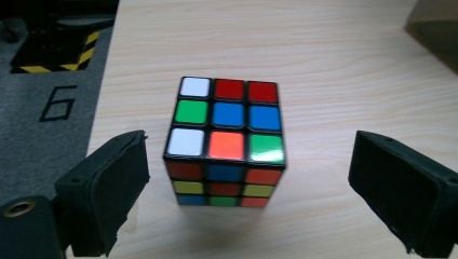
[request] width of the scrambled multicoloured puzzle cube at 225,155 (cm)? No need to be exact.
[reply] The scrambled multicoloured puzzle cube at 225,155 has a width of 5 cm.
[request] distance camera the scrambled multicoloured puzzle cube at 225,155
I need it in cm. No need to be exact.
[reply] From the lens, the scrambled multicoloured puzzle cube at 225,155 is about 11 cm away.
